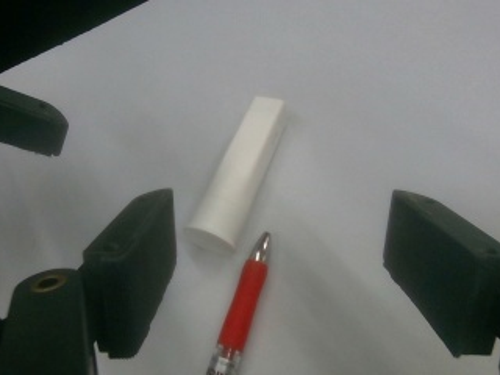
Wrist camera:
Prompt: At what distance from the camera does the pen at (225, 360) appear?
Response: approx. 13.6 cm

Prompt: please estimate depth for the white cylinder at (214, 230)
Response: approx. 15.2 cm

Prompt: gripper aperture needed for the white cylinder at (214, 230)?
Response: approx. 2.1 cm

